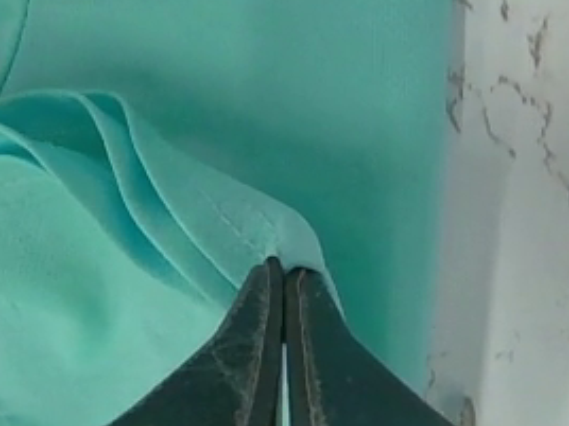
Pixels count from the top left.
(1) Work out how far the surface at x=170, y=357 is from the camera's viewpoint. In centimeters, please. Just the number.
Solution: 20.6
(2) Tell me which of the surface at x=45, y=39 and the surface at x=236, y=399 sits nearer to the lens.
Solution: surface at x=236, y=399
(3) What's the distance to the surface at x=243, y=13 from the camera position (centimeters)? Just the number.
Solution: 19.0
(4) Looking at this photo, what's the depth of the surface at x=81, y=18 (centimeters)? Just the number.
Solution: 20.3
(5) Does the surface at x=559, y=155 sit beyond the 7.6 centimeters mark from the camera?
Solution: yes
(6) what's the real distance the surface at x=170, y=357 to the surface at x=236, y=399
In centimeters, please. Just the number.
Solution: 12.0
